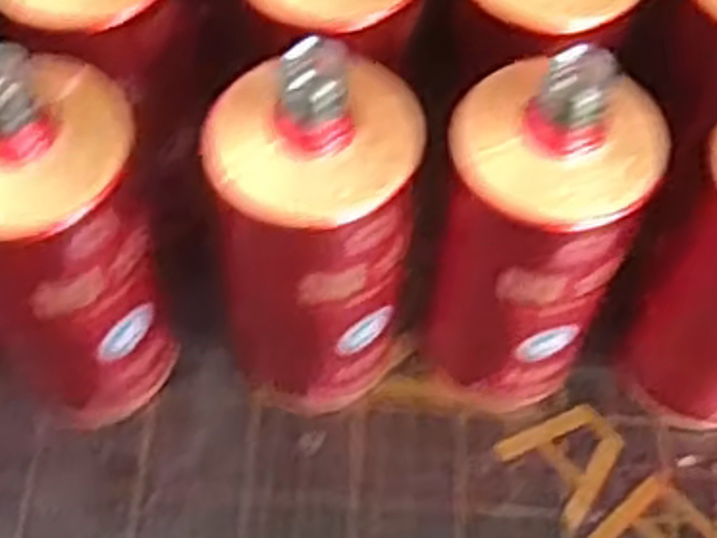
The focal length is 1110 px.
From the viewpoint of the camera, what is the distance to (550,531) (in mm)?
529

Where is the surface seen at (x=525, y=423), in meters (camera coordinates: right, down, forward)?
(0.086, 0.079, 0.565)

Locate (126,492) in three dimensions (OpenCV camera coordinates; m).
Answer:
(-0.112, 0.108, 0.537)

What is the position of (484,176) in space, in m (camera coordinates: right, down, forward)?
(0.049, -0.036, 0.429)

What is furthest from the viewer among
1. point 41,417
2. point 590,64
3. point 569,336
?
point 41,417

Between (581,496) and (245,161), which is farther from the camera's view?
(581,496)

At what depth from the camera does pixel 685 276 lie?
572 millimetres

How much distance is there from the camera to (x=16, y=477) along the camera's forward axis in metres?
0.537

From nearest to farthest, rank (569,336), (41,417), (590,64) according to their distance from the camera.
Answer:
(590,64) < (569,336) < (41,417)

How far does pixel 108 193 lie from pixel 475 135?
0.143 m

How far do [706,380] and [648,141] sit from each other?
7.41 inches

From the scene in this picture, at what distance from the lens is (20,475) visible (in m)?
0.537

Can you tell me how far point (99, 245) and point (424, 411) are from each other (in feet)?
0.638

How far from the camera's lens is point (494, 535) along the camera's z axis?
1.728ft

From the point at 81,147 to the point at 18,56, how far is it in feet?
0.141

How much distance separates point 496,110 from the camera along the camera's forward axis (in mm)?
432

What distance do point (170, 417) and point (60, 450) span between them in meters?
0.054

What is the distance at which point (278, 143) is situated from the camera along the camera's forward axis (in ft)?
1.381

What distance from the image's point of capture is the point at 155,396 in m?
0.556

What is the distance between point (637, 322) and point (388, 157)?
0.721 feet

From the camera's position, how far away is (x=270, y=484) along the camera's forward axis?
1.759ft

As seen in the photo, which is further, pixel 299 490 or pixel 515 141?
pixel 299 490

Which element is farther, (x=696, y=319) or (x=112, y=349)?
(x=696, y=319)
